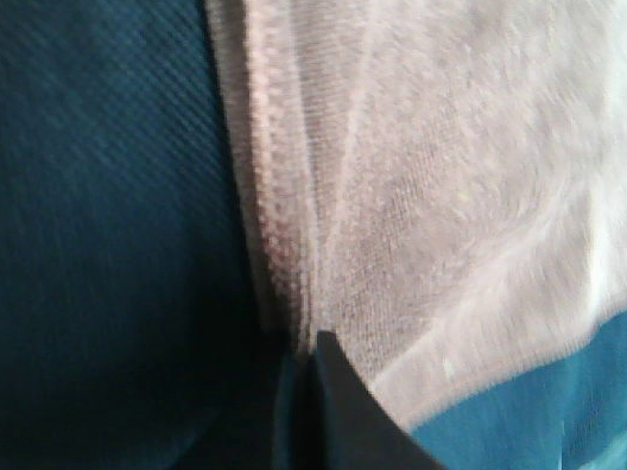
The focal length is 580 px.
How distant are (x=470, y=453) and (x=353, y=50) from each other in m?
0.132

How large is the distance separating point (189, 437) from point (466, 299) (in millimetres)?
86

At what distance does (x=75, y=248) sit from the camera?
0.307 ft

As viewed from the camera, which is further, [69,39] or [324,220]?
[324,220]

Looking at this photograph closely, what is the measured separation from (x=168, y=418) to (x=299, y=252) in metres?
0.040

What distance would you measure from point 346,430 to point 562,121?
5.34 inches

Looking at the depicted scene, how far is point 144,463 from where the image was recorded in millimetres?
110

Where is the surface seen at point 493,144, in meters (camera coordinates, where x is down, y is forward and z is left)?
(-0.025, 0.159, -0.048)

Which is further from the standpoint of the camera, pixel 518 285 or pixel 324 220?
pixel 518 285

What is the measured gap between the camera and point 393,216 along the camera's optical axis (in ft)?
0.455

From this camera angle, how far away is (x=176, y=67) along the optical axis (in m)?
0.099

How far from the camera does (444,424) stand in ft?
0.573

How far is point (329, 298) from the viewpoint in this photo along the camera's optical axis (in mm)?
129

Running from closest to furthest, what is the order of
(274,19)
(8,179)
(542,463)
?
1. (8,179)
2. (274,19)
3. (542,463)

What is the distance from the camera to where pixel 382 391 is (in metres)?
0.149

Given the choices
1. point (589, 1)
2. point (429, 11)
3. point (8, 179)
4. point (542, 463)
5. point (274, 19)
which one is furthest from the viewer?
point (542, 463)

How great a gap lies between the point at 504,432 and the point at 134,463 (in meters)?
0.133

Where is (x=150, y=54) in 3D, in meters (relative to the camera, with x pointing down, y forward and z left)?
(-0.030, 0.096, 0.027)

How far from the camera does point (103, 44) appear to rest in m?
0.091

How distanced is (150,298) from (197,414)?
1.07 inches

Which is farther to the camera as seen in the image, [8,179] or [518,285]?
[518,285]

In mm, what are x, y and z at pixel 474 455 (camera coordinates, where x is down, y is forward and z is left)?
(69, 189, -51)

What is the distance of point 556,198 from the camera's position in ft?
0.608
